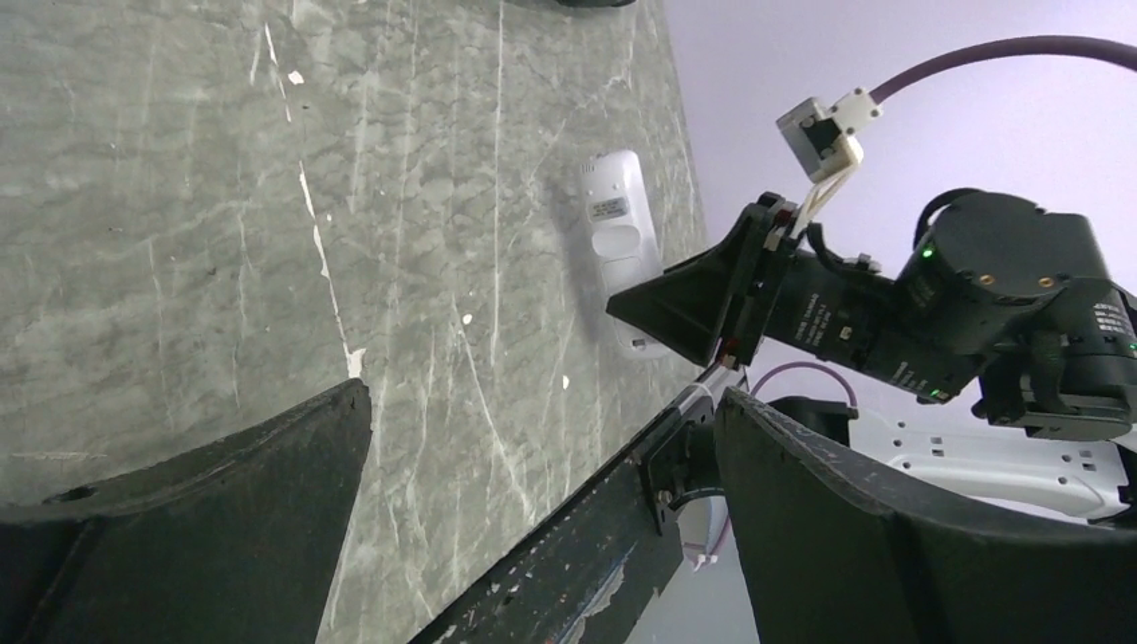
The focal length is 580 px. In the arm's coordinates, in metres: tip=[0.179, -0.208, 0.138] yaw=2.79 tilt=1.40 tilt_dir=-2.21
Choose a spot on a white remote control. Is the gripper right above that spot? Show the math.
White remote control: at (613, 193)
Spot straight below the gripper: (251, 431)
Offset right in the image ≈ 0.172 m
Offset up in the image ≈ 0.177 m
Image right, in the arm's axes = (cos(yaw), sin(yaw)) = (cos(2.79), sin(2.79)) = (-0.939, 0.344)
Image up, in the arm's axes = (-sin(yaw), cos(yaw)) = (-0.344, -0.939)
Move = offset right × image right + offset up × image up = 0.172 × (-0.939, 0.344) + 0.177 × (-0.344, -0.939) = (-0.222, -0.107) m
Target = tip + move = (0.179, -0.208) + (-0.222, -0.107) = (-0.043, -0.315) m
Length of the move = √((-0.222)² + (-0.107)²) = 0.246 m
Lined up (within 0.02 m)? 0.246 ≥ 0.02, so no
